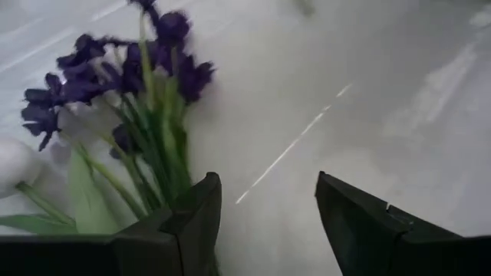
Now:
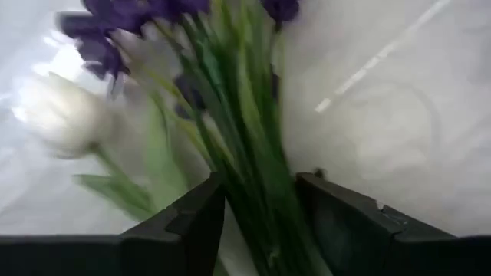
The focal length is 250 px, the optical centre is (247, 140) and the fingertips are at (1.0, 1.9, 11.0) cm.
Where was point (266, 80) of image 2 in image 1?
[180, 132]
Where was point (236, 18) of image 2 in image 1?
[162, 96]
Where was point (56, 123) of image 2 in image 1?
out of view
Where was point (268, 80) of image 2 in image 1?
[181, 133]
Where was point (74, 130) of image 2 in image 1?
[9, 168]
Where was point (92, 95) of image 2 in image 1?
[26, 145]
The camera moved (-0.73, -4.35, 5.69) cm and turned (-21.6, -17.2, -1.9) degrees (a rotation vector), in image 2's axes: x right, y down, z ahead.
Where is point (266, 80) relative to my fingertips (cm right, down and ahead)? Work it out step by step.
Match in image 1: (180, 132)
Lens distortion: small
Corrected for the turn = (180, 132) rotated by (21.6, 17.2, 1.9) degrees = (257, 32)
Shift in y = 32 - 80 = -48 px
Pixels from centre = 32 - 140 = -108 px
Depth = (focal length * move down - pixels from centre * move ahead) / shift = (250 * (-4.35) - (-108) * 5.69) / (-48) = (-1087.5 - (-614.52)) / (-48) = -472.98 / (-48) = 9.9 cm
Right of the camera = (x - centre x) * depth / focal length = (266 - 247) * 9.9 / 250 = 0.8 cm
Down from the camera = (y - centre y) * depth / focal length = (80 - 140) * 9.9 / 250 = -2.4 cm
Offset = (right, down, depth) - fingertips = (0.8, -2.4, 9.9) - (1.0, 1.9, 11.0) = (-0.2, -4.3, -1.1) cm
Between the fingers? no
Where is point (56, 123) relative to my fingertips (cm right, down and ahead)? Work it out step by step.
Match in image 1: out of view, so can't triangulate
Depth ≈ 10.2 cm
Right of the camera = (x - centre x) * depth / focal length = (56 - 247) * 10.2 / 250 = -7.8 cm
Down from the camera = (y - centre y) * depth / focal length = (123 - 140) * 10.2 / 250 = -0.7 cm
Offset = (right, down, depth) - fingertips = (-7.8, -0.7, 10.2) - (1.0, 1.9, 11.0) = (-8.8, -2.6, -0.8) cm
Between the fingers? no
